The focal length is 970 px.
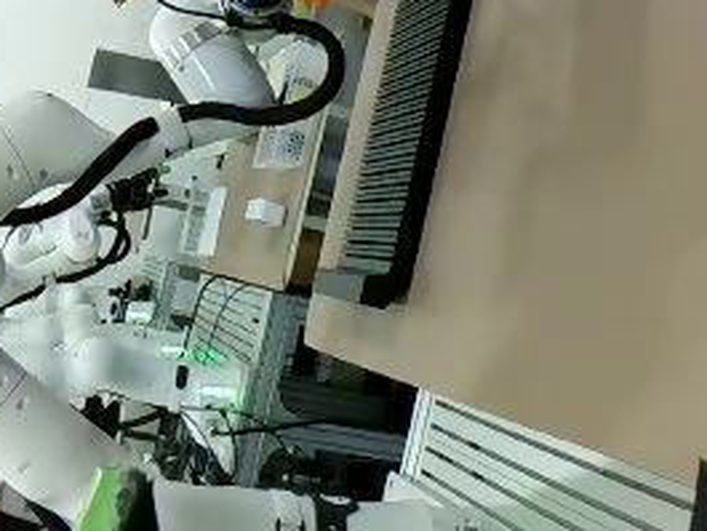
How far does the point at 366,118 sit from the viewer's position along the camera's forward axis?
1.210 metres

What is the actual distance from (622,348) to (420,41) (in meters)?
0.528

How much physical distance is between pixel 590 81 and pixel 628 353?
22.7 cm

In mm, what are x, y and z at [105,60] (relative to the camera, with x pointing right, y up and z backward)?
(-667, 542, -2469)

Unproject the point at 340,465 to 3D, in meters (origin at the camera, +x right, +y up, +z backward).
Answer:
(-0.036, -0.506, -2.394)

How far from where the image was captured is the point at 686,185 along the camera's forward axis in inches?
22.66

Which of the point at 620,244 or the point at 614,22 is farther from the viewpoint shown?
the point at 614,22

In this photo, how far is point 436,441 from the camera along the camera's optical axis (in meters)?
1.169

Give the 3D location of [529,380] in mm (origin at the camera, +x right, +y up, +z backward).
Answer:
(131, -86, -706)

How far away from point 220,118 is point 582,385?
58.4cm

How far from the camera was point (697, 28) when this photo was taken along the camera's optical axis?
0.593 meters

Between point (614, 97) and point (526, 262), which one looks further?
point (526, 262)

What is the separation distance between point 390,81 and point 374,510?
0.500 m

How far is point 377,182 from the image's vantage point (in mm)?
1061

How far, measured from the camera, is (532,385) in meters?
0.700

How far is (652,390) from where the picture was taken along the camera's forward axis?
0.564 meters

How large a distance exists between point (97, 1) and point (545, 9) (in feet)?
16.131

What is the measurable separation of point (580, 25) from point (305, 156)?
1436 mm

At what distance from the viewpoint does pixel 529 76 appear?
31.99 inches

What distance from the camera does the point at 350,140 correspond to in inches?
49.05
